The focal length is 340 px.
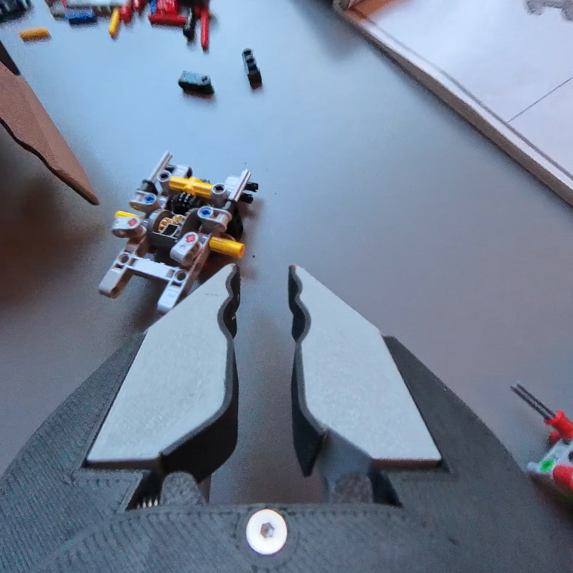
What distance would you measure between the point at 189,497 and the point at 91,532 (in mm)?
15

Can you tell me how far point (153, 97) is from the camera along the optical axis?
0.738 ft

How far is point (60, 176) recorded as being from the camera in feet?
0.563

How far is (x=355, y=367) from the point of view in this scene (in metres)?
0.085

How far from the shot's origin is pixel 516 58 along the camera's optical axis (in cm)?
19.8

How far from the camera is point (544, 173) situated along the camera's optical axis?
17.6 centimetres

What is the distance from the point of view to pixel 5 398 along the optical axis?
16.4 centimetres

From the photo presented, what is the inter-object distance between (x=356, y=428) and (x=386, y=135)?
17.5 centimetres

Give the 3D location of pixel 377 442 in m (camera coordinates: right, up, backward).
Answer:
(0.018, -0.032, -0.067)

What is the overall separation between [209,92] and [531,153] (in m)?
0.185

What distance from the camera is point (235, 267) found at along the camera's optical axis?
130mm

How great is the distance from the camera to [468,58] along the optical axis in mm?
202

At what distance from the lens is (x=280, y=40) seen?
9.05 inches

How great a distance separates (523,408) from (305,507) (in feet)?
0.436

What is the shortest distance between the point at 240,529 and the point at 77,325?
16.8cm

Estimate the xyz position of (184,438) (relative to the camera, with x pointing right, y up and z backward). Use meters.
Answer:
(-0.021, -0.031, -0.064)

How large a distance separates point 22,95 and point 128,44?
0.397 feet

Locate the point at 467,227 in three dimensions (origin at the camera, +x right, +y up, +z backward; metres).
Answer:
(0.088, 0.027, -0.174)
